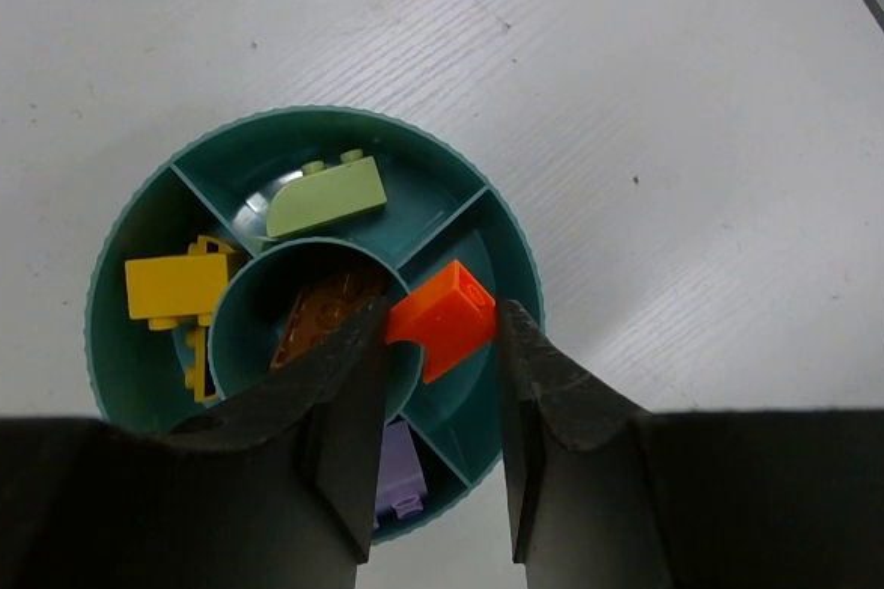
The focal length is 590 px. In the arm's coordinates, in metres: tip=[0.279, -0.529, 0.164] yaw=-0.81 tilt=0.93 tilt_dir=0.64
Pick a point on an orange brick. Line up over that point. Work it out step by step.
Orange brick: at (446, 314)
Spot straight below the gripper: (440, 310)
Offset right in the image ~ 0.001 m
Offset up in the image ~ 0.001 m
Image right, in the arm's axes = (cos(yaw), sin(yaw)) = (cos(-0.81), sin(-0.81)) = (0.689, -0.724)
Image up, in the arm's axes = (-sin(yaw), cos(yaw)) = (0.724, 0.689)
Move = offset right * image right + offset up * image up = 0.001 * (0.689, -0.724) + 0.001 * (0.724, 0.689) = (0.001, 0.000) m
Goal = tip + move = (0.279, -0.529) + (0.001, 0.000) = (0.280, -0.529) m
Length of the move = sqrt(0.001**2 + 0.000**2) = 0.001 m
Lined up before the move (within 0.02 m)? 0.001 < 0.02, so yes
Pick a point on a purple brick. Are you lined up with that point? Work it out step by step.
Purple brick: at (401, 478)
Spot straight below the gripper: (440, 310)
Offset right in the image ~ -0.009 m
Offset up in the image ~ -0.055 m
Image right, in the arm's axes = (cos(yaw), sin(yaw)) = (cos(-0.81), sin(-0.81)) = (0.689, -0.724)
Image up, in the arm's axes = (-sin(yaw), cos(yaw)) = (0.724, 0.689)
Move = offset right * image right + offset up * image up = -0.009 * (0.689, -0.724) + (-0.055) * (0.724, 0.689) = (-0.046, -0.031) m
Goal = tip + move = (0.279, -0.529) + (-0.046, -0.031) = (0.233, -0.560) m
Length of the move = sqrt((-0.046)**2 + (-0.031)**2) = 0.055 m
Lined up (within 0.02 m)? 0.055 >= 0.02, so no
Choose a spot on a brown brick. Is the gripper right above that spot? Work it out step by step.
Brown brick: at (320, 314)
Spot straight below the gripper: (440, 310)
Offset right in the image ~ -0.037 m
Offset up in the image ~ -0.007 m
Image right, in the arm's axes = (cos(yaw), sin(yaw)) = (cos(-0.81), sin(-0.81)) = (0.689, -0.724)
Image up, in the arm's axes = (-sin(yaw), cos(yaw)) = (0.724, 0.689)
Move = offset right * image right + offset up * image up = -0.037 * (0.689, -0.724) + (-0.007) * (0.724, 0.689) = (-0.031, 0.022) m
Goal = tip + move = (0.279, -0.529) + (-0.031, 0.022) = (0.248, -0.507) m
Length of the move = sqrt((-0.031)**2 + 0.022**2) = 0.038 m
Lined up (within 0.02 m)? 0.038 >= 0.02, so no
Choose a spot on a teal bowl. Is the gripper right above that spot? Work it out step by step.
Teal bowl: at (324, 116)
Spot straight below the gripper: (440, 310)
Offset right in the image ~ -0.032 m
Offset up in the image ~ 0.062 m
Image right, in the arm's axes = (cos(yaw), sin(yaw)) = (cos(-0.81), sin(-0.81)) = (0.689, -0.724)
Image up, in the arm's axes = (-sin(yaw), cos(yaw)) = (0.724, 0.689)
Move = offset right * image right + offset up * image up = -0.032 * (0.689, -0.724) + 0.062 * (0.724, 0.689) = (0.023, 0.066) m
Goal = tip + move = (0.279, -0.529) + (0.023, 0.066) = (0.302, -0.463) m
Length of the move = sqrt(0.023**2 + 0.066**2) = 0.070 m
Lined up (within 0.02 m)? 0.070 >= 0.02, so no
